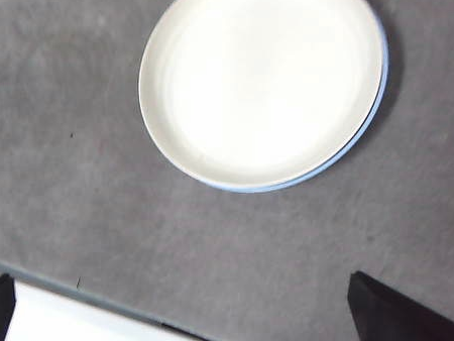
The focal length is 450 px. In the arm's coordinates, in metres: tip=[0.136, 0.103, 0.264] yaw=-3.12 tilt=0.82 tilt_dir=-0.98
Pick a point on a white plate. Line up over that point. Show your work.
White plate: pixel (259, 70)
Going straight down, the gripper lands at: (352, 308)
Error right in the picture ≈ -0.056 m
Error up in the picture ≈ 0.203 m
Picture right, in the arm's axes = (cos(yaw), sin(yaw)) = (cos(-3.12), sin(-3.12)) = (-1.000, -0.022)
Picture up, in the arm's axes = (-sin(yaw), cos(yaw)) = (0.022, -1.000)
Move = error right × picture right + error up × picture up = -0.056 × (-1.000, -0.022) + 0.203 × (0.022, -1.000) = (0.060, -0.202) m
Target = tip + move = (0.136, 0.103) + (0.060, -0.202) = (0.196, -0.099) m
Length of the move = √(0.060² + (-0.202)²) = 0.211 m
Lined up before the move (within 0.02 m)? 0.211 ≥ 0.02, so no
